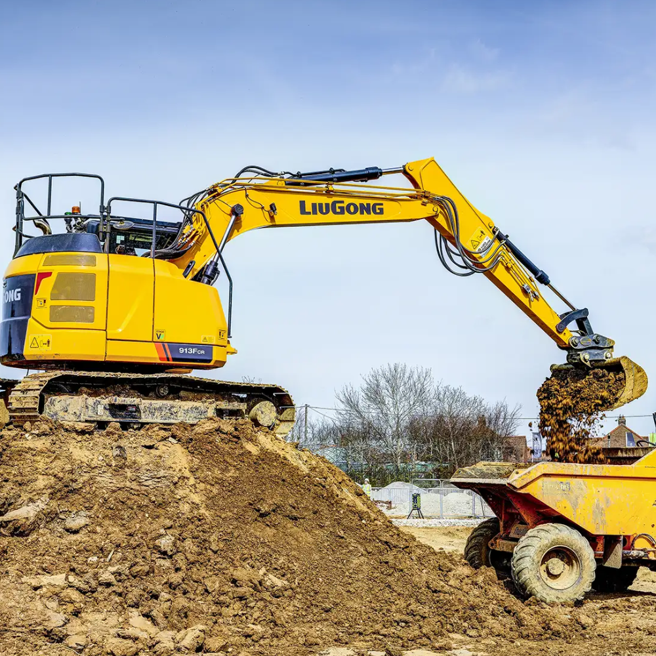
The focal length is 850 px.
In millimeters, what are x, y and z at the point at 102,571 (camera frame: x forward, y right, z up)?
(8297, -2203, -2383)

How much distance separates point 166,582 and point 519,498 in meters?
4.46

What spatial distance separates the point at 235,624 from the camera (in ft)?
26.8

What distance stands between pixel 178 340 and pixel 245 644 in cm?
444

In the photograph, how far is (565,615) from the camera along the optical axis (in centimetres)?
938

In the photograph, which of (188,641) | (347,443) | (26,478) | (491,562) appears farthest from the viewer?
(347,443)

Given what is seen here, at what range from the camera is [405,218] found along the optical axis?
1305 cm

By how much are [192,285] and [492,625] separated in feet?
18.6

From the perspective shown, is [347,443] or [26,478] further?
[347,443]

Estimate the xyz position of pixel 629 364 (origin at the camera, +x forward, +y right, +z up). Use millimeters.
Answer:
(12219, 4341, -524)

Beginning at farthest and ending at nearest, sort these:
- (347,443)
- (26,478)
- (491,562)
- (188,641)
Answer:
(347,443) → (491,562) → (26,478) → (188,641)

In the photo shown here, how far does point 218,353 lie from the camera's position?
11.5 m

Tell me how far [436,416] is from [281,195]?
124ft

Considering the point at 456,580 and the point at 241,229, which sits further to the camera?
the point at 241,229

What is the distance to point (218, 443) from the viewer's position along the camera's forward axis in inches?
413

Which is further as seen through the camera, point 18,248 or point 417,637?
point 18,248

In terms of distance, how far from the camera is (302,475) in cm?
1080

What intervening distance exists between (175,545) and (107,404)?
229cm

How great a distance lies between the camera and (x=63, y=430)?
32.6 feet

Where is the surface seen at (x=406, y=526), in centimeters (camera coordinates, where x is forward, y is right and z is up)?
(2241, 207, -524)

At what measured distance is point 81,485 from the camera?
30.4 ft

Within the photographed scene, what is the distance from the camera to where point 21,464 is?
30.7 feet

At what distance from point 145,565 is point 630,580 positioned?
684 centimetres
